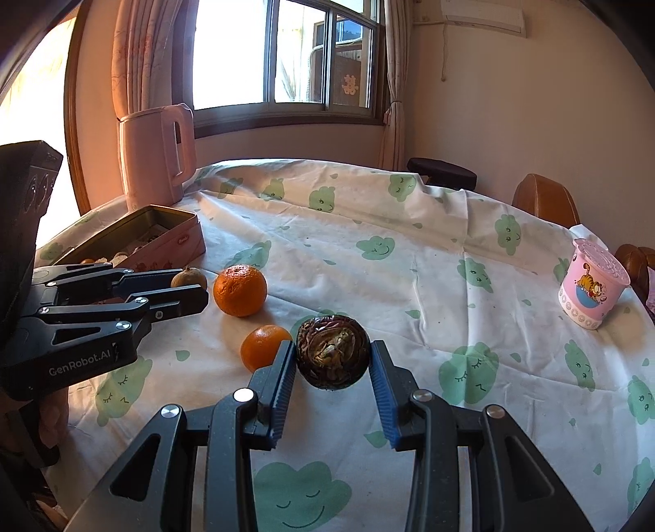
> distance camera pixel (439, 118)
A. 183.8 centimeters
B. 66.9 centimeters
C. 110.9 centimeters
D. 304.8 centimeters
A
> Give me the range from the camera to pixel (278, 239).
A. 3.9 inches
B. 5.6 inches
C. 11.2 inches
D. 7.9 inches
C
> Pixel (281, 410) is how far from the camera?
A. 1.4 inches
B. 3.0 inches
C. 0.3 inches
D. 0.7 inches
B
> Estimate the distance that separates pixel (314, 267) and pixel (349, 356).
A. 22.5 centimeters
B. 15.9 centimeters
B
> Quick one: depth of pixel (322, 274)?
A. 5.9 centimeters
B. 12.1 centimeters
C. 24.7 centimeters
C
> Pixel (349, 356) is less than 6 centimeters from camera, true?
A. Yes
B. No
B
